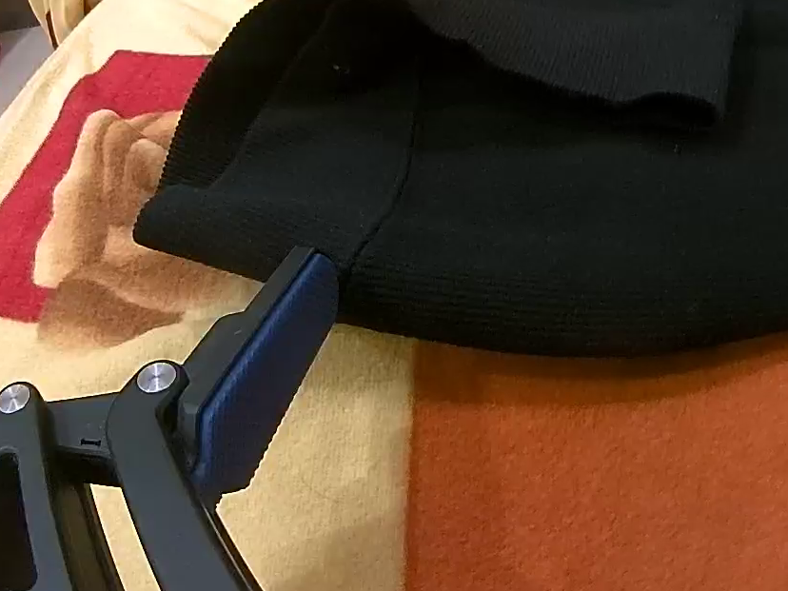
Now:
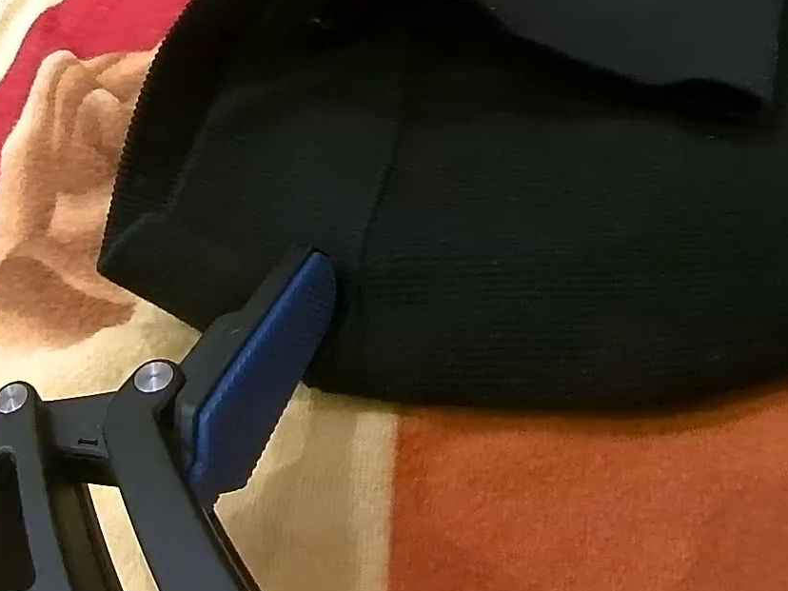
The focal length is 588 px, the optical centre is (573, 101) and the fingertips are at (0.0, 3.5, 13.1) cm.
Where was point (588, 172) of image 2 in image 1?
[571, 180]
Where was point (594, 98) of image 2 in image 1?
[576, 120]
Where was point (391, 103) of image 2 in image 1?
[405, 134]
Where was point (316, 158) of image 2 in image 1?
[339, 184]
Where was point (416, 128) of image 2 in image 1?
[425, 151]
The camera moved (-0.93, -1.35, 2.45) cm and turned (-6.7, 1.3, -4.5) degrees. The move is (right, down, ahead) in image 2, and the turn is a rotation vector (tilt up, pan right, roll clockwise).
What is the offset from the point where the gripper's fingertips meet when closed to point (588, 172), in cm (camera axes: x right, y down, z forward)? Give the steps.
Same point in image 1: (571, 180)
Lens distortion: small
Without the rotation = (571, 180) rotated by (6.7, -1.3, 4.5) degrees = (554, 110)
Parallax in y = 110 - 172 = -62 px
Pixels from centre = 110 - 101 = 9 px
Depth = (focal length * move down - pixels from centre * move ahead) / parallax = (588 * (-1.35) - 9 * 2.45) / (-62) = (-793.8 - 22.05) / (-62) = -815.85 / (-62) = 13.2 cm
Right of the camera = (x - centre x) * depth / focal length = (588 - 573) * 13.2 / 588 = 0.3 cm
Down from the camera = (y - centre y) * depth / focal length = (172 - 101) * 13.2 / 588 = 1.6 cm
Offset = (right, down, depth) - fingertips = (0.3, 1.6, 13.2) - (0.0, 3.5, 13.1) = (0.3, -1.9, 0.1) cm
Between the fingers? maybe
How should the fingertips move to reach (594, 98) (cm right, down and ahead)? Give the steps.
Same point in image 1: (576, 120)
Lens distortion: small
Without the rotation = (576, 120) rotated by (6.7, -1.3, 4.5) degrees = (564, 51)
Parallax in y = 51 - 98 = -47 px
Pixels from centre = 51 - 101 = -50 px
Depth = (focal length * move down - pixels from centre * move ahead) / parallax = (588 * (-1.35) - (-50) * 2.45) / (-47) = (-793.8 - (-122.5)) / (-47) = -671.3 / (-47) = 14.3 cm
Right of the camera = (x - centre x) * depth / focal length = (594 - 573) * 14.3 / 588 = 0.5 cm
Down from the camera = (y - centre y) * depth / focal length = (98 - 101) * 14.3 / 588 = -0.1 cm
Offset = (right, down, depth) - fingertips = (0.5, -0.1, 14.3) - (0.0, 3.5, 13.1) = (0.5, -3.6, 1.2) cm
Between the fingers? no
